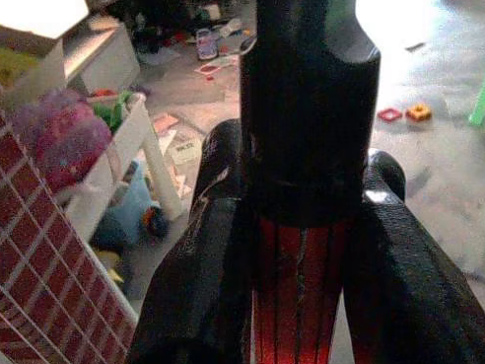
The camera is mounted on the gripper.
**Question:** How far off is the red broom seen at (297, 293) from the surface at (297, 261)? Answer in a sentence.
**Answer:** The 3D distance between the surface at (297, 261) and the red broom seen at (297, 293) comes to 9 mm.

**Question:** Does the red broom seen at (297, 293) fall at a range of less than 100 mm from the camera?
**Answer:** Yes.

**Question:** What's the camera's distance to the surface at (300, 173)? Answer in a sentence.
**Answer:** The range from the camera to the surface at (300, 173) is 66 mm.

**Question:** which is nearer, the surface at (297, 261) or the surface at (36, 216)
Answer in a sentence.
**Answer:** Comparing the surface at (297, 261) with the surface at (36, 216), the nearer to the camera is the surface at (297, 261).

**Question:** What's the spatial distance between the surface at (300, 173) and the surface at (315, 314)? Answer in a sentence.
**Answer:** A string stretched from the surface at (300, 173) to the surface at (315, 314) would measure 41 mm.

